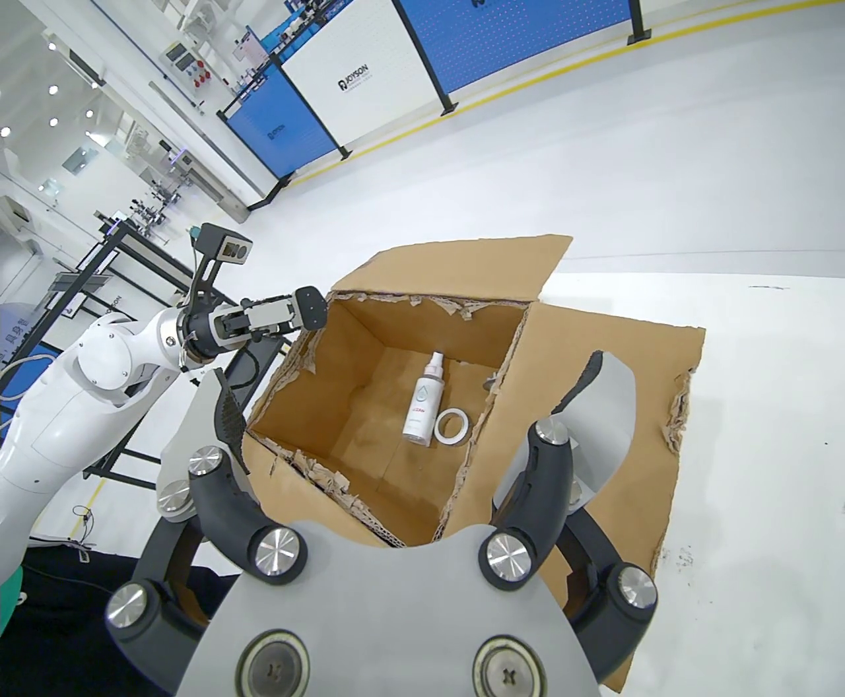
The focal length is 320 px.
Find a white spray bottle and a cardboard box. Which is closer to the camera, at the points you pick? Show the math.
White spray bottle: pixel (424, 407), depth: about 42.8 cm
Cardboard box: pixel (333, 410), depth: about 49.6 cm
Depths: 42.8 < 49.6
Closer: white spray bottle
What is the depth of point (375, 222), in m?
2.355
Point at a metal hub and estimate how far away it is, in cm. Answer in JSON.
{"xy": [509, 558], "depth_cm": 5.6}
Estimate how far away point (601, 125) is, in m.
1.562
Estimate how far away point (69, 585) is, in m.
0.578
